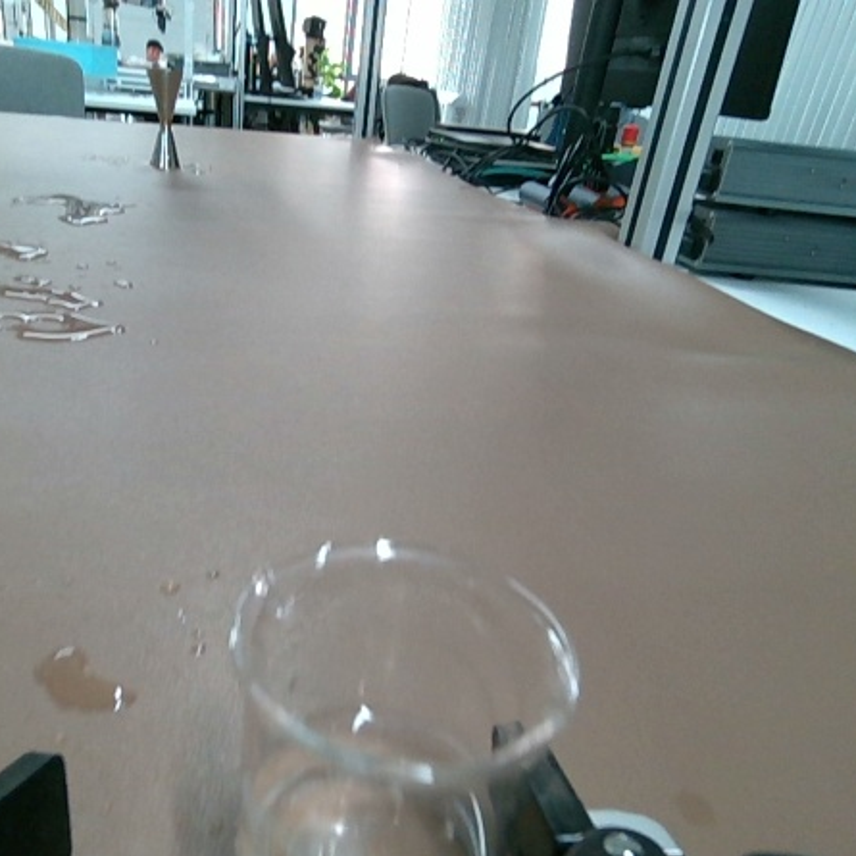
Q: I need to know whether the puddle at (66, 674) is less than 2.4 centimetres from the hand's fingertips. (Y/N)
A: N
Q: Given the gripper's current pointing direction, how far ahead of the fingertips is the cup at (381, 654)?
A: 3.1 centimetres
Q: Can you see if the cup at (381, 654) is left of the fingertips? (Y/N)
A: N
